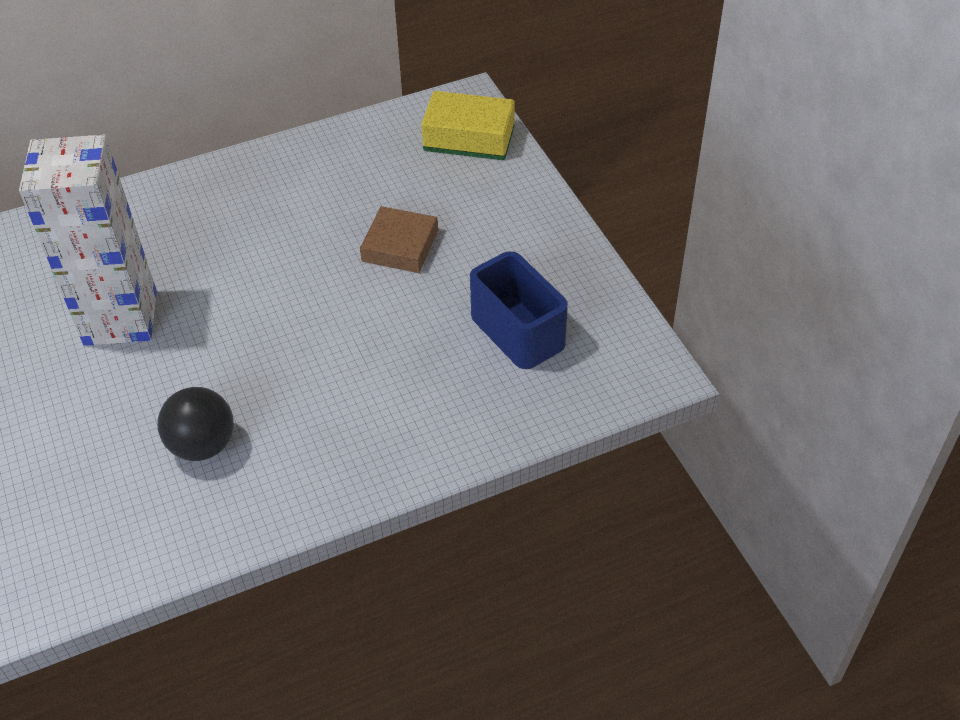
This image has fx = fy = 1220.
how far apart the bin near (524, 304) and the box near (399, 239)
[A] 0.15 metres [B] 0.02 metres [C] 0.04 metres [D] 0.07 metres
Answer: A
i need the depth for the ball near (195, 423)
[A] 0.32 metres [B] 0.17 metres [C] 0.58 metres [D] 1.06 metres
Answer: D
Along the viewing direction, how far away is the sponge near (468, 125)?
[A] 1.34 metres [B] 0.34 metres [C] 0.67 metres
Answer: A
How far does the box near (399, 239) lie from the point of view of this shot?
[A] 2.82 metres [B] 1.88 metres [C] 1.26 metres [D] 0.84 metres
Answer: C
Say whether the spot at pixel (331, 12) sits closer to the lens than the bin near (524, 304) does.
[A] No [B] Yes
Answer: A
